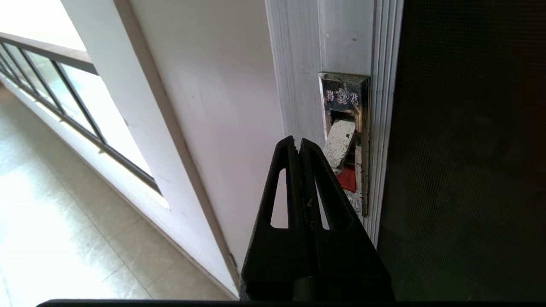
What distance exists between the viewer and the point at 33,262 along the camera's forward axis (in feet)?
6.420

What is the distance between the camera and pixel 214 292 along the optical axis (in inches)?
62.12

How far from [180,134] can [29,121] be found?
4.500m

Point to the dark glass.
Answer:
(469, 149)

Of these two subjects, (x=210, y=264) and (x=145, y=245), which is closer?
(x=210, y=264)

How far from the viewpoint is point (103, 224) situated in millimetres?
2156

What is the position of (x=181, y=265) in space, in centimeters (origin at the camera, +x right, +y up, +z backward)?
(-59.0, -71.0, -175.6)

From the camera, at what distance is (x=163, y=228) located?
1.876 m

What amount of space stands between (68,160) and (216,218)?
2744 mm

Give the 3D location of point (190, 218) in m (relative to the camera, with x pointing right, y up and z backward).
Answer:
(-0.375, -0.291, -1.238)

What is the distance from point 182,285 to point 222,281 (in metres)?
0.331

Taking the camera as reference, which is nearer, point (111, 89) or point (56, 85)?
point (111, 89)

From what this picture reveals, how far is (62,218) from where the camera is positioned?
227.7cm

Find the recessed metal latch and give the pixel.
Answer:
[343,141]

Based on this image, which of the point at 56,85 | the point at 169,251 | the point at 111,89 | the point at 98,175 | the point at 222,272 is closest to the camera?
the point at 111,89

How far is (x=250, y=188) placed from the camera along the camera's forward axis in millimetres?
749

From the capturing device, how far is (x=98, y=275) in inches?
70.73

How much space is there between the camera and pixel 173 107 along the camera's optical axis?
81.7cm

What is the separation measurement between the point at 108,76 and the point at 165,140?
322 mm
